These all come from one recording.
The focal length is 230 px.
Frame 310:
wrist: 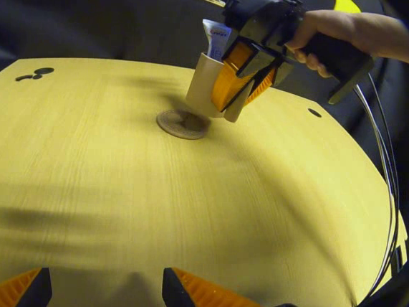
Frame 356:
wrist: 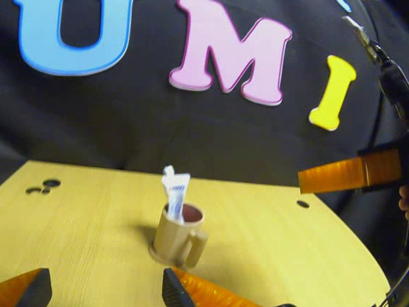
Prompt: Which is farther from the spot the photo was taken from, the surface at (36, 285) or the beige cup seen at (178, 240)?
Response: the beige cup seen at (178, 240)

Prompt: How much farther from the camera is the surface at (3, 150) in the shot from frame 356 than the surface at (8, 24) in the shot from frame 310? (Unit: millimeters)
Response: 141 millimetres

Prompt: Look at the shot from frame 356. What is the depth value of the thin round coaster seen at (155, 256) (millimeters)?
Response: 383 millimetres

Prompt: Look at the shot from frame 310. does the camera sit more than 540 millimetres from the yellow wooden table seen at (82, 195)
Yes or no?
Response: no

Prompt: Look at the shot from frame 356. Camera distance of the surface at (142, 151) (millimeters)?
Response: 673 millimetres

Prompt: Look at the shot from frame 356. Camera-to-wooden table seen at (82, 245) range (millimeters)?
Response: 353 millimetres

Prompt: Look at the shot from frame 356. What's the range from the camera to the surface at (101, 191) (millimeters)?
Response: 552 millimetres

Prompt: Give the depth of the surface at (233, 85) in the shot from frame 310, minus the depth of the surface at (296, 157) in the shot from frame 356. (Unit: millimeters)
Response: -505 millimetres

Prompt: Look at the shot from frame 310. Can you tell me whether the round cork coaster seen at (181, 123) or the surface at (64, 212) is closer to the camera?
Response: the surface at (64, 212)

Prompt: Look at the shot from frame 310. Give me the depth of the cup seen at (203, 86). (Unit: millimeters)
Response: 356 millimetres

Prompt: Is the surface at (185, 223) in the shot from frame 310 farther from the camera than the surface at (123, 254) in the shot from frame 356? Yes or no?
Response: no

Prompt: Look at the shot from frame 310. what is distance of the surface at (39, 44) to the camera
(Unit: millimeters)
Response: 468 millimetres

